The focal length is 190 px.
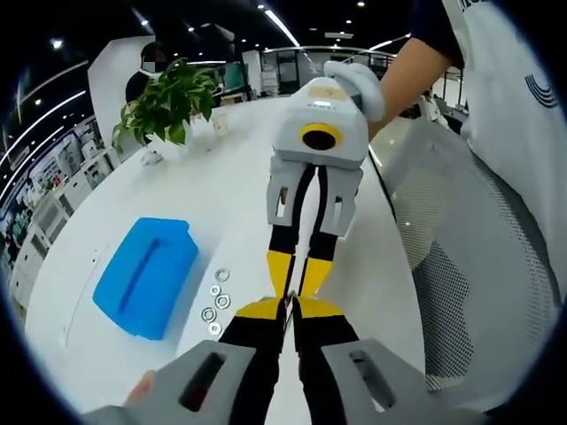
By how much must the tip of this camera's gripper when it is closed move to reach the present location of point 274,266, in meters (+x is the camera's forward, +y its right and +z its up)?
(0.038, -0.014, 0.013)

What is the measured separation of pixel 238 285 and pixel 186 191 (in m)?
0.280

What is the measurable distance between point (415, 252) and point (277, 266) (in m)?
0.214

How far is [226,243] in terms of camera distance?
26.1cm

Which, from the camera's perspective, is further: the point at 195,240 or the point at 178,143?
the point at 178,143

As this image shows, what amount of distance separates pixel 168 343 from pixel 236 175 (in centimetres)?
35.5

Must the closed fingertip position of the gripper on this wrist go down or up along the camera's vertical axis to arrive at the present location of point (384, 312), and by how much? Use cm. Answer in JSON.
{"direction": "down", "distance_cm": 5.0}

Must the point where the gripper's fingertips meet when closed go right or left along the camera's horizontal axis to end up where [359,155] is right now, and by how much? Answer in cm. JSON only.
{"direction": "right", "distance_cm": 4.5}

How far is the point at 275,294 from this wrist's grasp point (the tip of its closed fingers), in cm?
9.0

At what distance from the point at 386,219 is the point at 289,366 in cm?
24.6

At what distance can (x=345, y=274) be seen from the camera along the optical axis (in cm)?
20.6

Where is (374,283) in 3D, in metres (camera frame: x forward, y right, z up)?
(0.191, 0.104, -0.084)

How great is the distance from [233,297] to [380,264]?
18.5 cm

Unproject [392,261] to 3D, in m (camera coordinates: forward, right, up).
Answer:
(0.208, 0.137, -0.063)

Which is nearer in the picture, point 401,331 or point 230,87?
point 401,331

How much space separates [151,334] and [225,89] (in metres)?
1.819

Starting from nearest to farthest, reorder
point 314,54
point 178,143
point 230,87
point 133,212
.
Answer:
point 133,212 < point 178,143 < point 230,87 < point 314,54

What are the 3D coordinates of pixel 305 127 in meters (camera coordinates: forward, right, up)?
(0.107, 0.012, 0.053)

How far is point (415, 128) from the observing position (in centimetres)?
25.1

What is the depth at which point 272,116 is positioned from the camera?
2.740 feet

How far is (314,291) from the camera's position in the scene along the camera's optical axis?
0.144 m

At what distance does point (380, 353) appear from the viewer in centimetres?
4.4

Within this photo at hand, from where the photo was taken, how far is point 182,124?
1.445ft

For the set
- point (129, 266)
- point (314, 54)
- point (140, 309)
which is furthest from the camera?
point (314, 54)

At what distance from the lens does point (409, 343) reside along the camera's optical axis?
5.00 inches

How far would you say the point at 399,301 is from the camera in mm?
167
